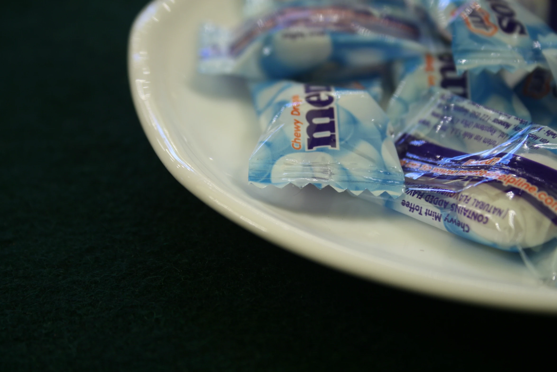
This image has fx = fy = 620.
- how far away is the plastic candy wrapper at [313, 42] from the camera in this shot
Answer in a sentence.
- The camera is 0.133 m from the plastic candy wrapper at [313, 42].
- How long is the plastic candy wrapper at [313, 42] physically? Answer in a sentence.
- I'd say 0.050 m.
